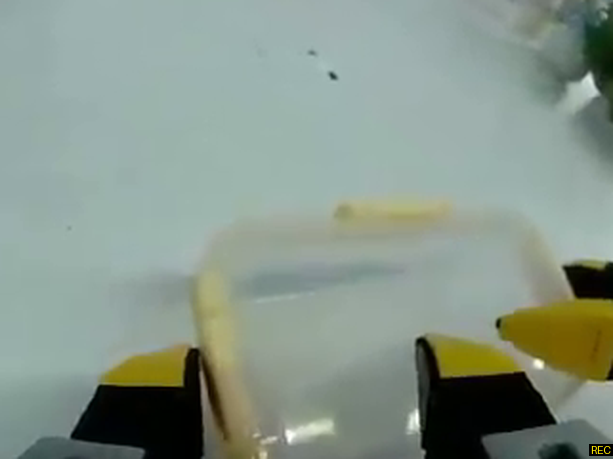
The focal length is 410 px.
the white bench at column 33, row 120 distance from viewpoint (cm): 20.2
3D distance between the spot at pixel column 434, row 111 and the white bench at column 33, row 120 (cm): 34.5
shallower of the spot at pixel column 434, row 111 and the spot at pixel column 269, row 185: spot at pixel column 269, row 185
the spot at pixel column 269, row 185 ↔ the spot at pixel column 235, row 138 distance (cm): 4.2
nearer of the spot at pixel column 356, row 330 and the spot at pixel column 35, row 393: spot at pixel column 35, row 393
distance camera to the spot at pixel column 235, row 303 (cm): 19.4
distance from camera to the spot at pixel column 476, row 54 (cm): 51.5
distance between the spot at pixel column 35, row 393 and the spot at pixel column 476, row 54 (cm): 62.0
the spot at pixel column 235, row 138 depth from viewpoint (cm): 25.7
